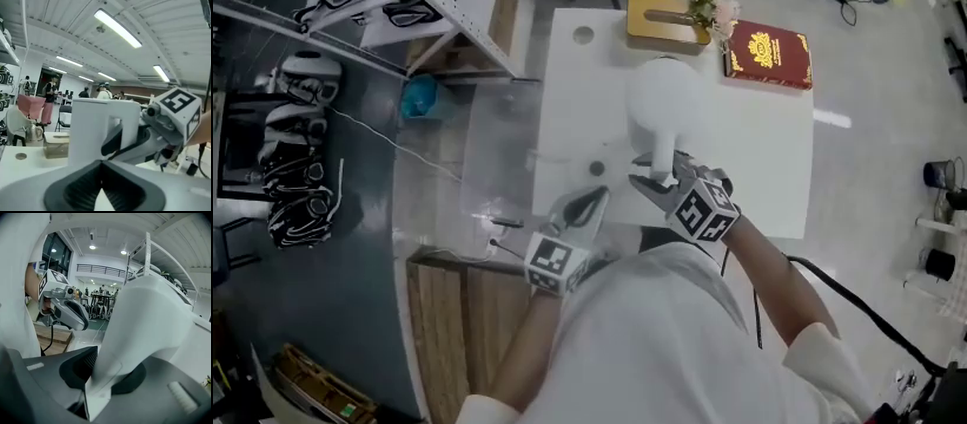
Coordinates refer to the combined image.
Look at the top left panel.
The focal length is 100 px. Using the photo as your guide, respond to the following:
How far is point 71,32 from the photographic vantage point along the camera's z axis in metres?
2.564

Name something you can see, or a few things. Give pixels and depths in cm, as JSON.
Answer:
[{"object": "kettle", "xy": [94, 133], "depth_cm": 19.0}]

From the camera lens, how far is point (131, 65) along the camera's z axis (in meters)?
4.108

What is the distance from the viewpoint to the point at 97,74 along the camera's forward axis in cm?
513.2

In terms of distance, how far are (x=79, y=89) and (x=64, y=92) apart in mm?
807

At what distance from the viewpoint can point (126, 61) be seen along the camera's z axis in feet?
12.435

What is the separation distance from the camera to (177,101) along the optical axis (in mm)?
162

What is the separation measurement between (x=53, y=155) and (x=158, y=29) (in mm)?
2693

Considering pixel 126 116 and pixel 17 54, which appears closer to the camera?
pixel 126 116

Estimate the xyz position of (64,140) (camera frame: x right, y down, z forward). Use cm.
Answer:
(-21.4, 18.4, 47.8)

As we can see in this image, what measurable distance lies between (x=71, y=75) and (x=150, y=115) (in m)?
5.268

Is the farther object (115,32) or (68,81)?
(68,81)

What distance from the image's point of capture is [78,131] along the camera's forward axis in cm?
20.6

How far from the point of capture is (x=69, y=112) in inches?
93.94

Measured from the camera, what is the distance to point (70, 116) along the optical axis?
85.01 inches

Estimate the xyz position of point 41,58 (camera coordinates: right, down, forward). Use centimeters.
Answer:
(-324.5, -250.7, 431.8)

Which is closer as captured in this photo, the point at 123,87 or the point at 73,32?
the point at 73,32

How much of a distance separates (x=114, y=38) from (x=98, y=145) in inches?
122.16
